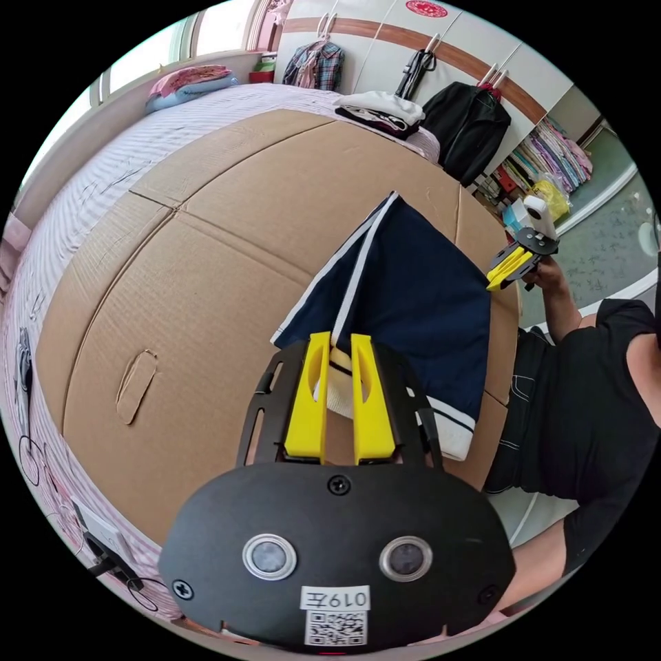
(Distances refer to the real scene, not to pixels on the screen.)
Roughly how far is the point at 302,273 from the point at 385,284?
143 mm

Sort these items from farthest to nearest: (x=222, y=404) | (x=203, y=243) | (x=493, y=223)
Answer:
(x=493, y=223) > (x=203, y=243) > (x=222, y=404)

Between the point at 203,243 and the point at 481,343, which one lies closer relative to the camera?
the point at 203,243

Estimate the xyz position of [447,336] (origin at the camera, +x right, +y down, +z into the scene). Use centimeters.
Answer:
(21.5, 0.1, 32.9)

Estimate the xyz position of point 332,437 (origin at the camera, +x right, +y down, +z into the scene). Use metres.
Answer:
(-0.001, 0.143, 0.251)

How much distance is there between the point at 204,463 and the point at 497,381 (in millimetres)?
623

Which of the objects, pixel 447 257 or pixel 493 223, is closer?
pixel 447 257

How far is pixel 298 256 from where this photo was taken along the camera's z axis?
0.31 m

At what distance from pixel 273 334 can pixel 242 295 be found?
0.08 meters

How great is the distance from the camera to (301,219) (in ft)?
1.07

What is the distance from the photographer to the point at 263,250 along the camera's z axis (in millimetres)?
295

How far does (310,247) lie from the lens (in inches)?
12.40

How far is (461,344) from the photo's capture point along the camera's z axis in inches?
13.17

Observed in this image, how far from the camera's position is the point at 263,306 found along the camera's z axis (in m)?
0.27

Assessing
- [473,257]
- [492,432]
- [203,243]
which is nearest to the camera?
[203,243]

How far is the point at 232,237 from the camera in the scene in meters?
0.29

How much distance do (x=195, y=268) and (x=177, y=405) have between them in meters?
0.21

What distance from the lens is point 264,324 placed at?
268 millimetres

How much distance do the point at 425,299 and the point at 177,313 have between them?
42.2cm

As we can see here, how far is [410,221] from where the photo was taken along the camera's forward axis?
1.183 feet

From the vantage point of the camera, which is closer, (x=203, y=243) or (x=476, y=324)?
(x=203, y=243)

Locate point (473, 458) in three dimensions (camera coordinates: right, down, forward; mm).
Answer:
(307, 269, 308)

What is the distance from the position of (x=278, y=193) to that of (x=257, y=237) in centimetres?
13.1
